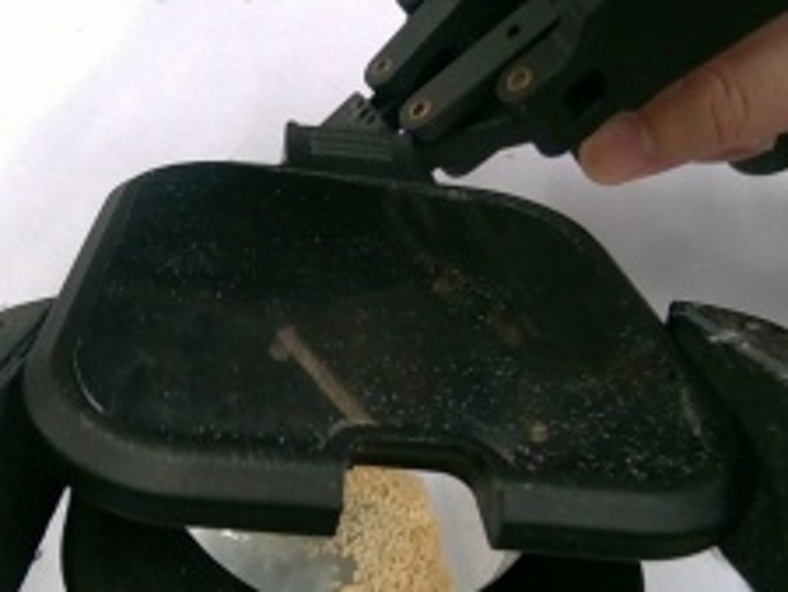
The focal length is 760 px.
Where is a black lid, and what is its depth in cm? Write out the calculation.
Pixel: (309, 324)
Edges: (43, 332), (689, 380)
Apparent size = √((689 - 43)² + (380 - 332)²) = 648 px
Real size ≈ 7.2 cm
Depth = focal length × real size / apparent size = 760 × 7.2 / 648 = 8.4 cm
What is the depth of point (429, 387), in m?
0.079
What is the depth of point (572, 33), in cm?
13.9
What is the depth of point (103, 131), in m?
0.257
